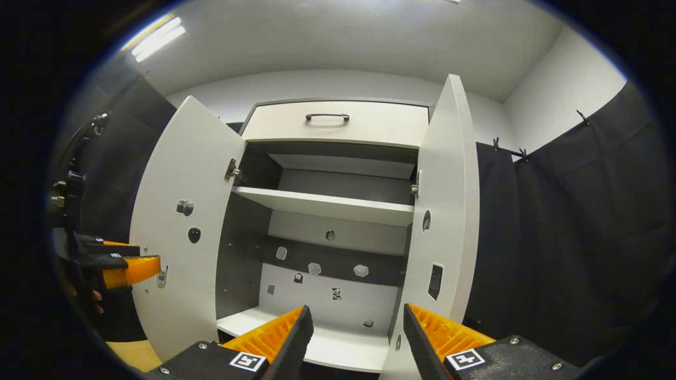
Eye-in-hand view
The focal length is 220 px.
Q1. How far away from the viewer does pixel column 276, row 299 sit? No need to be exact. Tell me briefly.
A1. About 64 cm.

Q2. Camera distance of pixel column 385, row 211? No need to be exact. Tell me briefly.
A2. Roughly 42 cm.

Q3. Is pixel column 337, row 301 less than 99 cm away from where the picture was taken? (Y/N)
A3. Y

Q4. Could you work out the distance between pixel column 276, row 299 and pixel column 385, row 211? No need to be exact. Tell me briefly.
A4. My estimate is 55 cm.

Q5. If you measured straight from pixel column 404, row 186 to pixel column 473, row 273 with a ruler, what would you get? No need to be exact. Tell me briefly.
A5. About 53 cm.

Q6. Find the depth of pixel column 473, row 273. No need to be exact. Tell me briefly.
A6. Close to 13 cm.

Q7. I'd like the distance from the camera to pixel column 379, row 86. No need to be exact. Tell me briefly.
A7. Close to 169 cm.

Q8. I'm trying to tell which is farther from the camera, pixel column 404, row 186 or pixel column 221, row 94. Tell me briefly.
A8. Pixel column 221, row 94, it's more distant.

